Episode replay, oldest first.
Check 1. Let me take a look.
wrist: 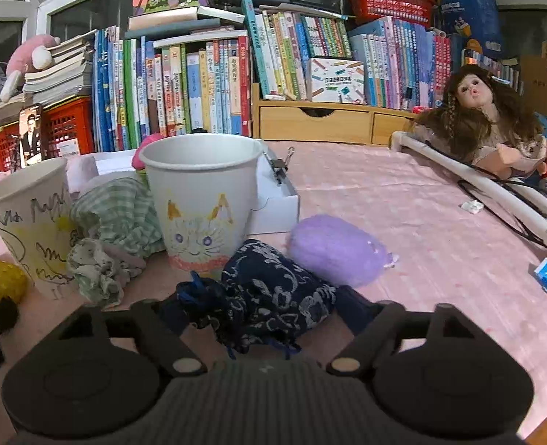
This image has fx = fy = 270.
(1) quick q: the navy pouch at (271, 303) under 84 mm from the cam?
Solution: No.
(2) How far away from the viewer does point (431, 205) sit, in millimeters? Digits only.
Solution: 292
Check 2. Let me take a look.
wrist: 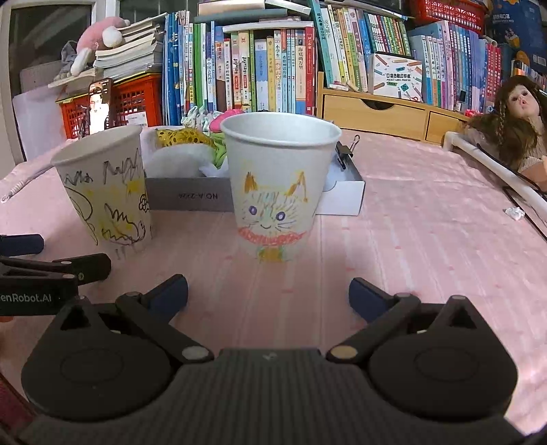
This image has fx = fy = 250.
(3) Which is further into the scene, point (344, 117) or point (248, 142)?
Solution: point (344, 117)
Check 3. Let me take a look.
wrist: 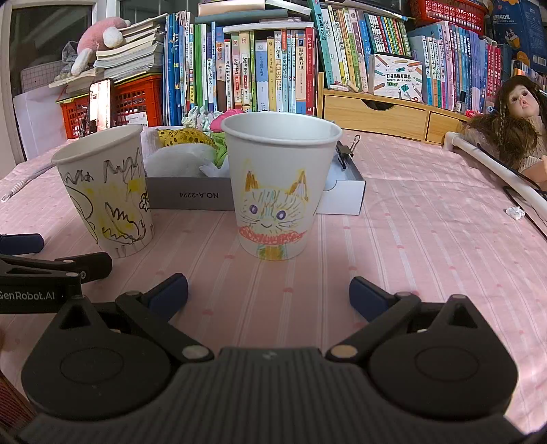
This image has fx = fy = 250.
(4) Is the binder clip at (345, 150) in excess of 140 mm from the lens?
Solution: Yes.
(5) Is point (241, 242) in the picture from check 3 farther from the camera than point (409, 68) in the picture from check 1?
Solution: No.
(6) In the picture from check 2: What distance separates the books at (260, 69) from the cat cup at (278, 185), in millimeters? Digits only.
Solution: 498
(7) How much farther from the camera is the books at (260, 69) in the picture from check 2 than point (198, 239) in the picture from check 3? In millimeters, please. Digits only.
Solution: 322
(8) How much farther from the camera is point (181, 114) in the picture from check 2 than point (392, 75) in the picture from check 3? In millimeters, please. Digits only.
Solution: 107
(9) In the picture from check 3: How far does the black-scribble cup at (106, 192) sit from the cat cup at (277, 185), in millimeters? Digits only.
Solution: 112
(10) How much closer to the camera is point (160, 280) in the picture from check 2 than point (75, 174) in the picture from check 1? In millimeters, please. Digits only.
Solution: 85
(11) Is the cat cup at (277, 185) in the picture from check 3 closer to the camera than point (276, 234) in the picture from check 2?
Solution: Yes.
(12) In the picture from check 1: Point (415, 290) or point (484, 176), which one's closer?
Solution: point (415, 290)
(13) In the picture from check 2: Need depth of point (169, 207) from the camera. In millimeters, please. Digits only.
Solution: 228
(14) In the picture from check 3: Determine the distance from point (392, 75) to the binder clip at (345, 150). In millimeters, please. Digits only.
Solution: 325
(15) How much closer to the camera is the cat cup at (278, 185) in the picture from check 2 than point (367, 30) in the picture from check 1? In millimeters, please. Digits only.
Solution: 351
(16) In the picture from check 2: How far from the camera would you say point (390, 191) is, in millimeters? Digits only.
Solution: 266
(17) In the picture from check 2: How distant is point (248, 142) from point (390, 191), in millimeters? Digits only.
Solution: 202
